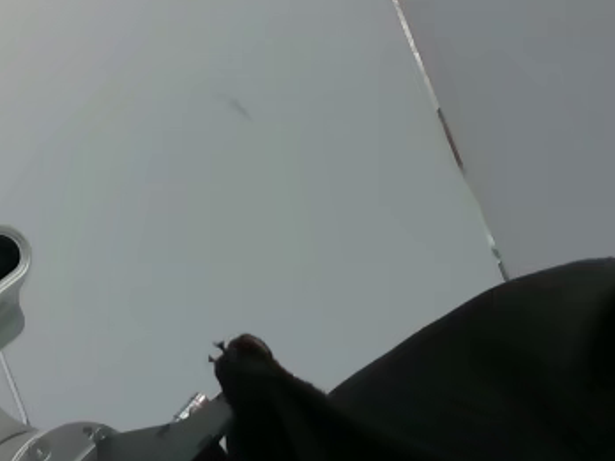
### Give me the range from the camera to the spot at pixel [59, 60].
About 83.0 cm

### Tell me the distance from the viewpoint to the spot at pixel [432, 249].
About 91.3 cm

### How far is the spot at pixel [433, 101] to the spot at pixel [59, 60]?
About 31.7 cm

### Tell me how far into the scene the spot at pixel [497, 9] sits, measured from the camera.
About 83.2 cm

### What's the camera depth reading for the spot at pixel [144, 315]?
About 83.3 cm

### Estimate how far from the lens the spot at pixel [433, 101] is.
About 92.5 cm

